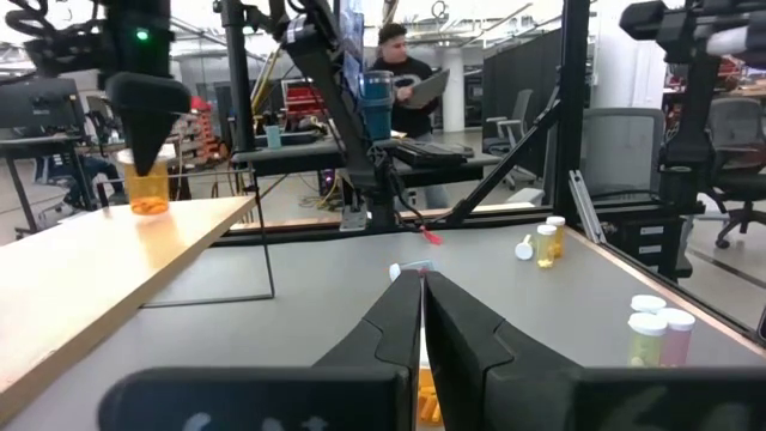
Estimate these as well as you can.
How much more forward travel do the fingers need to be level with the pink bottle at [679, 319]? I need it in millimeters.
187
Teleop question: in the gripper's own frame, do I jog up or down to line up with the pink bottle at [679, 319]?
down
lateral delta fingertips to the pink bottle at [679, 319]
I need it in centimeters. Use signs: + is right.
24.2
